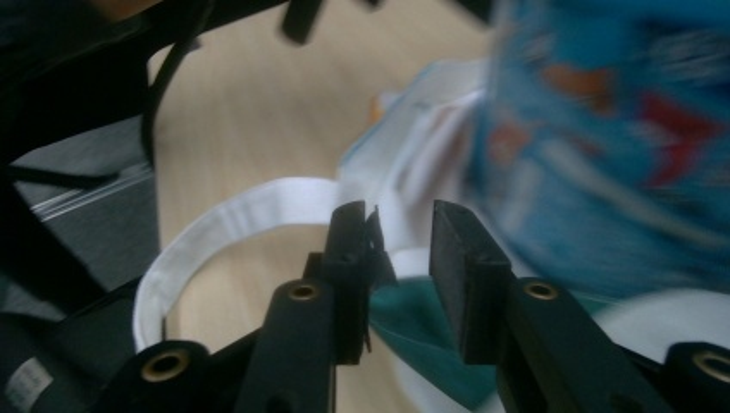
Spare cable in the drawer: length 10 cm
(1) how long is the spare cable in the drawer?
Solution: 10 cm
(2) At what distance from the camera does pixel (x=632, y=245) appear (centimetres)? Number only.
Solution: 14
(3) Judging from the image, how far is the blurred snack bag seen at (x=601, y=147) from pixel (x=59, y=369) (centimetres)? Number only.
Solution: 32
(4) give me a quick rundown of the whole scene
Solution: Two black gripper fingers reach in over a light wood-look surface, towards a white and green fabric-like item with a white band. A blurry blue item with a colourful print is on the right. Dark equipment and a grey floor show on the left.
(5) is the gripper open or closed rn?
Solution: It's partly open, with a gap between the two fingers.
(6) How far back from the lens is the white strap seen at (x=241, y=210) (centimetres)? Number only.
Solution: 24
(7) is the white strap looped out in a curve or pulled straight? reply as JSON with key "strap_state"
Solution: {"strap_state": "curved"}
